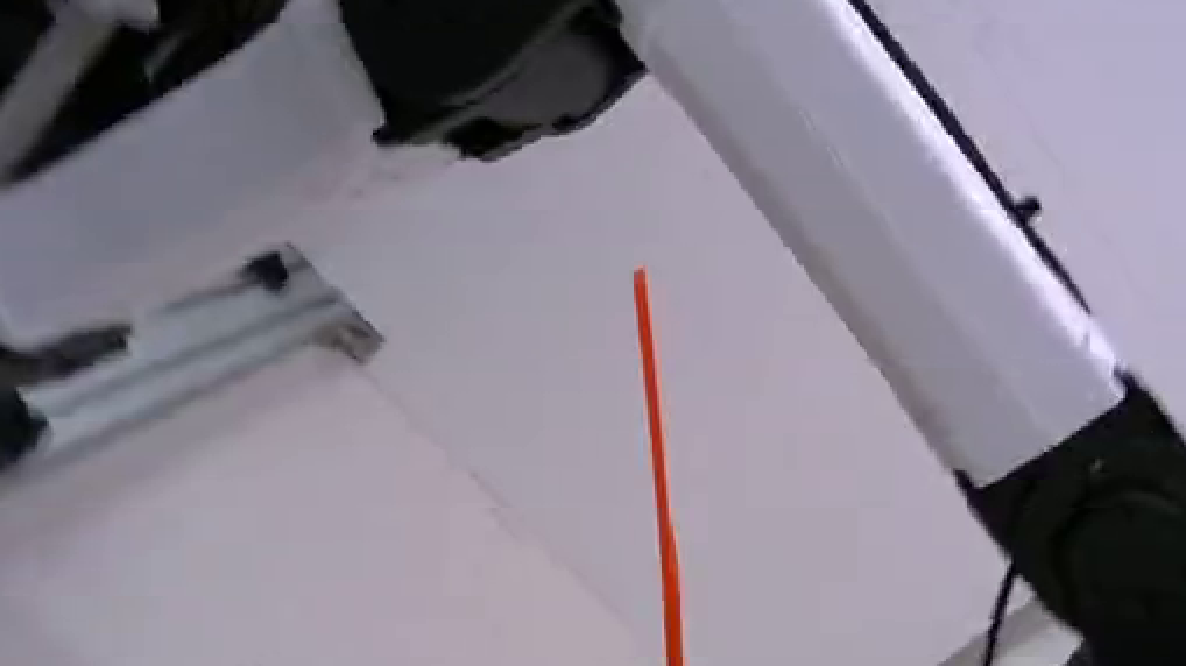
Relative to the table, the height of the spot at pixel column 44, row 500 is 0.0 inches.
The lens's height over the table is 17.8 inches.
